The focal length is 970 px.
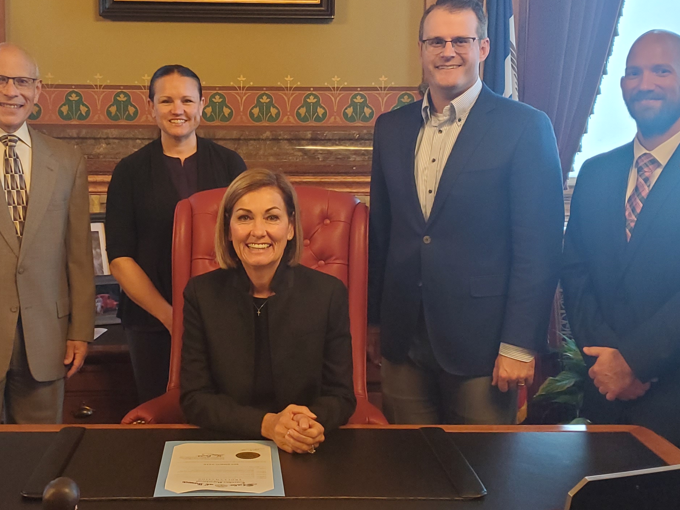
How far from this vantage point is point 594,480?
1.42 m

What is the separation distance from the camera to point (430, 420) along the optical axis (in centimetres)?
305

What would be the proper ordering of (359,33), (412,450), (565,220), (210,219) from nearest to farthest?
(412,450)
(210,219)
(565,220)
(359,33)

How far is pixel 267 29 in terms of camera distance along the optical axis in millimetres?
4534

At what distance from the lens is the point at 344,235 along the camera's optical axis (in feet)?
9.57

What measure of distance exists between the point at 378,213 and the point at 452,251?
318 mm

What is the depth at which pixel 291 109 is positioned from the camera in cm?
456

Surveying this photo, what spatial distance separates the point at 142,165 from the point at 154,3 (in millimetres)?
1481

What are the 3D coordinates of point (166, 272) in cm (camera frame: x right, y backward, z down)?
(-57, -318, 6)

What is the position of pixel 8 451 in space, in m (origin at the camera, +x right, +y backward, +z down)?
(-0.72, -2.06, 0.43)

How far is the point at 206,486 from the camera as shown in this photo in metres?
1.83

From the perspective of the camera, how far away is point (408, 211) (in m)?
2.95

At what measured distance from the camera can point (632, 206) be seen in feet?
9.32

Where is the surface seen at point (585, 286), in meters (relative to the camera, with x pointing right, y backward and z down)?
(0.73, -2.93, 0.09)

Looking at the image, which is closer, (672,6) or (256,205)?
(256,205)

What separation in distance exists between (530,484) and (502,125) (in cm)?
127

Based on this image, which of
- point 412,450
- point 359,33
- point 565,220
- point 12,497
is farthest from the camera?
point 359,33

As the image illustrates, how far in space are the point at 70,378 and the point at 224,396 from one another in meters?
1.46

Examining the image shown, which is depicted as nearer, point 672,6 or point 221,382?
point 221,382

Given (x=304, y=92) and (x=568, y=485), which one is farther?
(x=304, y=92)

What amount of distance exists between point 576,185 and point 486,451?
1.08 metres

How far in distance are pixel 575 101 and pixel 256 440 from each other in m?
3.01

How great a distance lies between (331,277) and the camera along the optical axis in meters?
2.55
